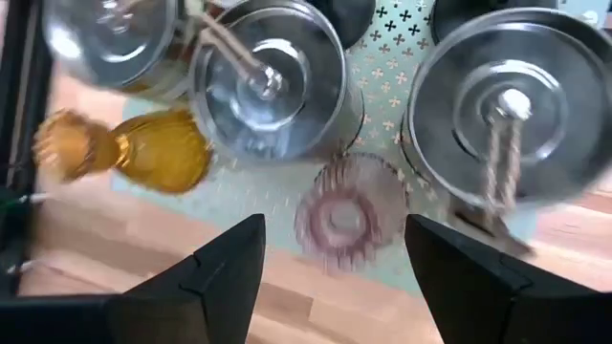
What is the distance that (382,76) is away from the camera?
0.700 ft

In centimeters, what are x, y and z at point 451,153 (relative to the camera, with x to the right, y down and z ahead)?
(5.7, -0.8, 12.7)

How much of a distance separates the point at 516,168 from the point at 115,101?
47.8 centimetres

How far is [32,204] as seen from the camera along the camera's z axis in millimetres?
463

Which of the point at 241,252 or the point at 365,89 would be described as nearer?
the point at 241,252

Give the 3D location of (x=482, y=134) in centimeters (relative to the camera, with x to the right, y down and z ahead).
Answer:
(6.8, -1.6, 12.3)

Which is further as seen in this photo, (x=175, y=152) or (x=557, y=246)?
(x=557, y=246)

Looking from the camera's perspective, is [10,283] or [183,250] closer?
[183,250]

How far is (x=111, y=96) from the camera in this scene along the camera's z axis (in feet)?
1.403

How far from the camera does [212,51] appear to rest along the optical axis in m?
0.148

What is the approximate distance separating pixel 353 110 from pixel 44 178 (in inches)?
20.13

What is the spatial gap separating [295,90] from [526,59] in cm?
9.2

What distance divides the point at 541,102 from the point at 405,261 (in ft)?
0.850

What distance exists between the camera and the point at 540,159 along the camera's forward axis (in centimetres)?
11.9

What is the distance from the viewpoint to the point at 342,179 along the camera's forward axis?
0.564ft

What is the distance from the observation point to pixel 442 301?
83mm

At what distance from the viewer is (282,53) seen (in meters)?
0.141
